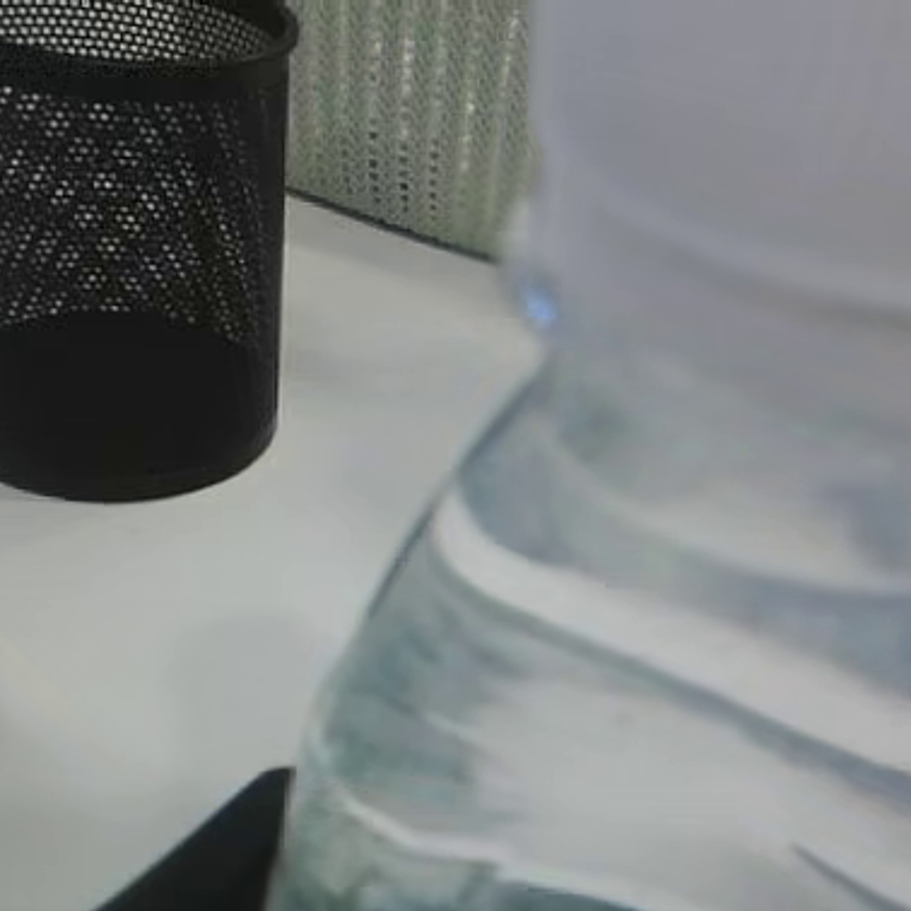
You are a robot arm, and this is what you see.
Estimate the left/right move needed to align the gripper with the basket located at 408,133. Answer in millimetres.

70 mm left

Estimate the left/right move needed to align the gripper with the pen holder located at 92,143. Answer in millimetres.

101 mm left

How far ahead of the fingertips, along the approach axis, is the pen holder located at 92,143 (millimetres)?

around 137 mm

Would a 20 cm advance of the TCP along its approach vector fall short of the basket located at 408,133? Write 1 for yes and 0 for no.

1

